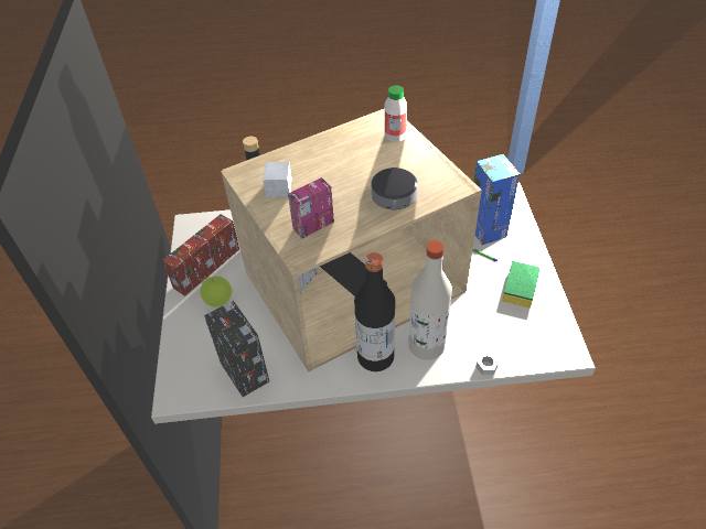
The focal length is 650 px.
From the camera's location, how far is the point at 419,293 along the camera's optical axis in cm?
118.9

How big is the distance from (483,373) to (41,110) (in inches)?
36.00

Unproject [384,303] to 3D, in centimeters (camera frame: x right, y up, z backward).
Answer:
(5.7, -7.1, -116.7)

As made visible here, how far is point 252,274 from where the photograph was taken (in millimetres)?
1440

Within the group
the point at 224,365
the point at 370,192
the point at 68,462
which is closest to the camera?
the point at 370,192

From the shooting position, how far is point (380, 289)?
3.779 feet

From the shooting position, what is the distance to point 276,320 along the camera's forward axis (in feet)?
4.598

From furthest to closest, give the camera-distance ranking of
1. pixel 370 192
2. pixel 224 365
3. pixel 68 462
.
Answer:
1. pixel 68 462
2. pixel 224 365
3. pixel 370 192

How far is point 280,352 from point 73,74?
0.653m

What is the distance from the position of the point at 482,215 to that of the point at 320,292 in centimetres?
41.0

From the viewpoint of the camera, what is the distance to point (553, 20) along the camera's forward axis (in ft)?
7.963

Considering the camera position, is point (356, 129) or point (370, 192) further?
point (356, 129)

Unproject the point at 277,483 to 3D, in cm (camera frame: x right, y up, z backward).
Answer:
(-24.0, -69.7, -206.7)

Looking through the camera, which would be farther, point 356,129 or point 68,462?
point 68,462

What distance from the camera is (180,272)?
4.626 feet

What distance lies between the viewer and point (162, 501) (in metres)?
2.041

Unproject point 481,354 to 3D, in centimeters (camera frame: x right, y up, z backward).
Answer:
(26.0, -18.2, -130.7)

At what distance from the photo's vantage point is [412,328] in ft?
4.206

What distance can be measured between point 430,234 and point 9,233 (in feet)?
2.852

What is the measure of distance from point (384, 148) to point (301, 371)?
1.583 ft

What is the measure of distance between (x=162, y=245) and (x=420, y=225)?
0.662 m

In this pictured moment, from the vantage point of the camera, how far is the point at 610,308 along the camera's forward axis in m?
2.472

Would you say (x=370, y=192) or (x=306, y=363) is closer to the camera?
(x=370, y=192)
